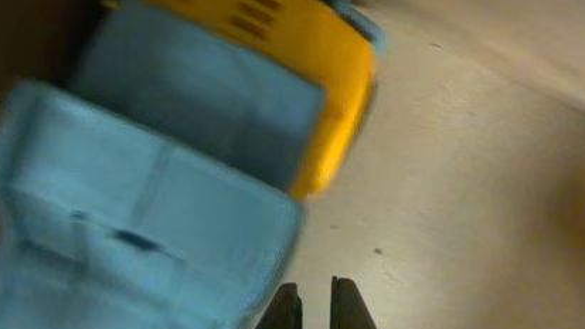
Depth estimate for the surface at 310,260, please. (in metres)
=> 0.154 m
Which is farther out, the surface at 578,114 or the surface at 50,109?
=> the surface at 578,114
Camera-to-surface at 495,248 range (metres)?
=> 0.153 m
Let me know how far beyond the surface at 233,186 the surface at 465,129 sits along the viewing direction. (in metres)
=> 0.067 m
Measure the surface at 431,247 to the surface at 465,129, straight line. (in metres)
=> 0.040 m
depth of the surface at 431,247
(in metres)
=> 0.153 m
